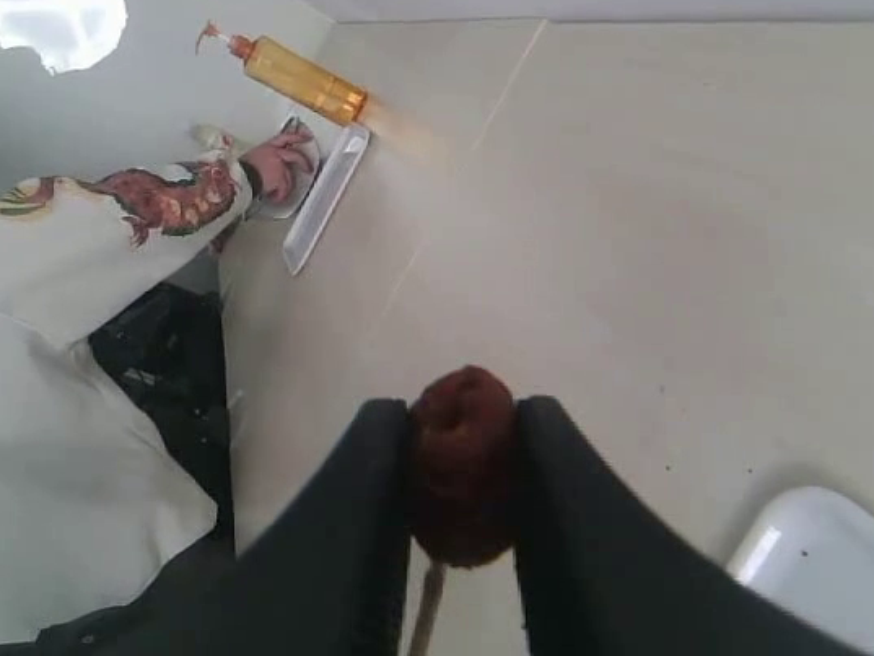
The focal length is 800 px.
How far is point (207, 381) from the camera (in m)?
1.390
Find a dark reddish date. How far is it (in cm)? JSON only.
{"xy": [464, 469], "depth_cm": 10.2}
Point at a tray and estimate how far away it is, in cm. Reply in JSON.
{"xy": [863, 577], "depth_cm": 31.0}
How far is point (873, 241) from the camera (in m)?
0.375
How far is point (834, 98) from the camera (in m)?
0.434
